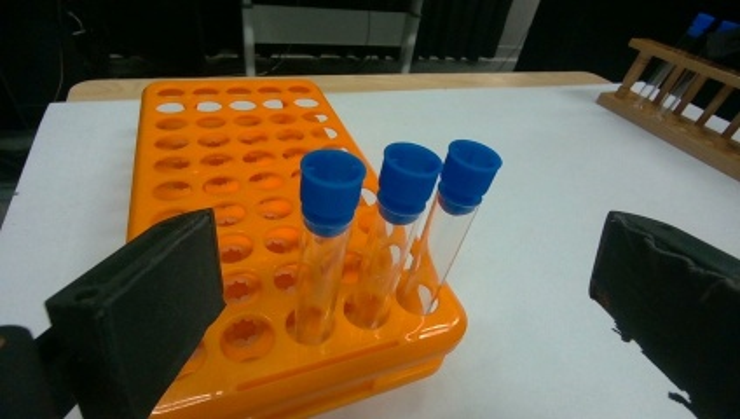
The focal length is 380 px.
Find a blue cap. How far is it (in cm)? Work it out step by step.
Pixel: (332, 170)
Opposite edges: (333, 151), (333, 236)
Size in the image = 236 − 151 = 85 px
Actual size ≈ 2.2 cm
Distance = focal length × actual size ÷ size in the image = 380 × 2.2 ÷ 85 = 9.8 cm
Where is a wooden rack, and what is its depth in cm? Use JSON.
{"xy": [711, 144], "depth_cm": 42.7}
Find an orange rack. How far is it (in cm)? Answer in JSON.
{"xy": [229, 131], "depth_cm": 23.4}
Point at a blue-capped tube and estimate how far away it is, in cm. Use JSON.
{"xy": [472, 166], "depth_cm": 10.8}
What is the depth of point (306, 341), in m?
0.134
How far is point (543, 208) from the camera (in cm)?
30.6
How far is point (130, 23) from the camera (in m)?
1.529
